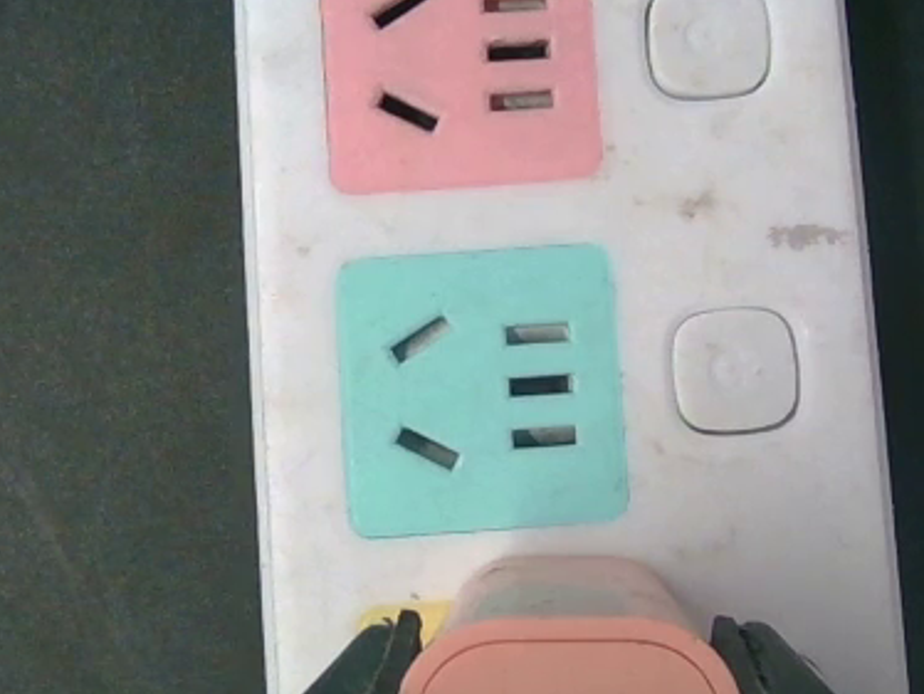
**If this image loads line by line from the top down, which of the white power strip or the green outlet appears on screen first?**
The white power strip

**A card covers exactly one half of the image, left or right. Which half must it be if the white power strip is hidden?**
Right

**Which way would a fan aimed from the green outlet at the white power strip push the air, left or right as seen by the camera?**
Right

